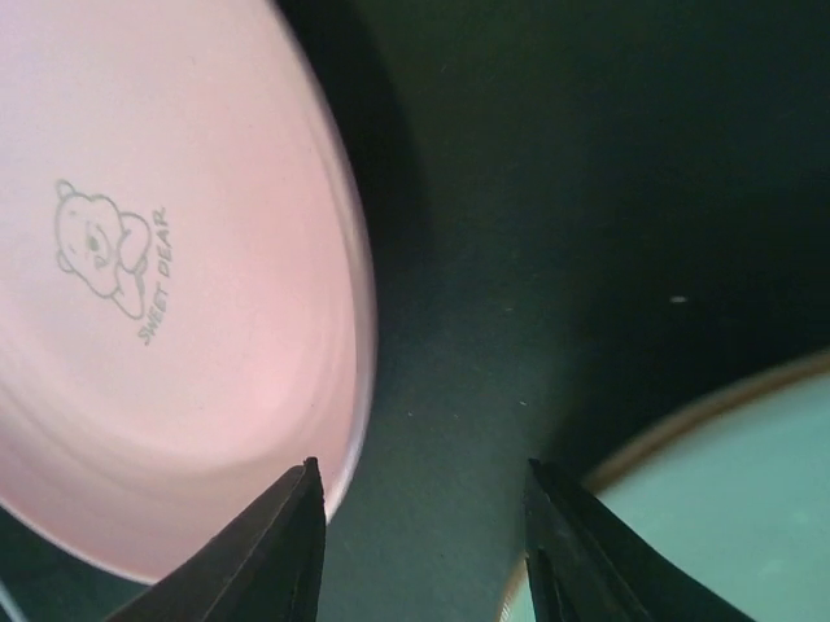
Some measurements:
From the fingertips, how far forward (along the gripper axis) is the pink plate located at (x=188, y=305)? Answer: about 0.055 metres
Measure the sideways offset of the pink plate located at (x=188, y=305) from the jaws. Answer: left 0.065 metres
